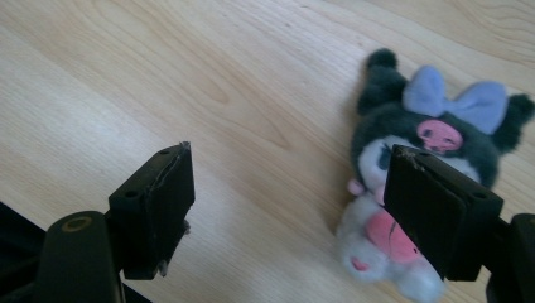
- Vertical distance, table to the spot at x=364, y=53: 0 centimetres
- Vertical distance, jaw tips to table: 6 centimetres
